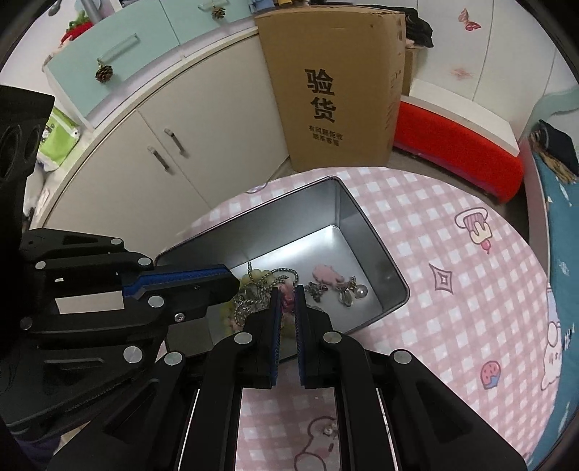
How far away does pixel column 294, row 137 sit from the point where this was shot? Close to 37.6 in.
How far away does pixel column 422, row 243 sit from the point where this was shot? Close to 7.0 in.
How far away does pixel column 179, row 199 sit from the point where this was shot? Close to 26.7 in.
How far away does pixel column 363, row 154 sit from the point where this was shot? Close to 32.0 in.
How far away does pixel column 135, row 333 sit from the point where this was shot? Close to 2.6 in.
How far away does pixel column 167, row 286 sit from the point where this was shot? Close to 3.5 in.
